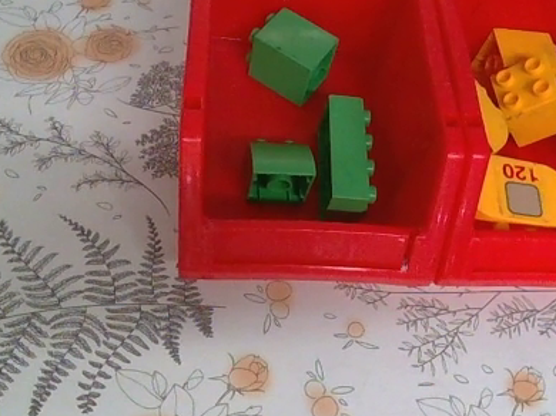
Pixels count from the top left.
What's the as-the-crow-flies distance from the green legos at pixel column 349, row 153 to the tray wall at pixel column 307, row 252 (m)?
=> 0.062 meters
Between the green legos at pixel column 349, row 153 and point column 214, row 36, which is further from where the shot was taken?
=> Point column 214, row 36
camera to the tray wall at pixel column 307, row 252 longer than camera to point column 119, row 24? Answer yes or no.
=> No
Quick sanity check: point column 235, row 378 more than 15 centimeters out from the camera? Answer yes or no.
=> Yes
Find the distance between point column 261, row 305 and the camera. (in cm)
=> 27.5 centimeters
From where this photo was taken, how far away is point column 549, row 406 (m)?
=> 0.273 meters
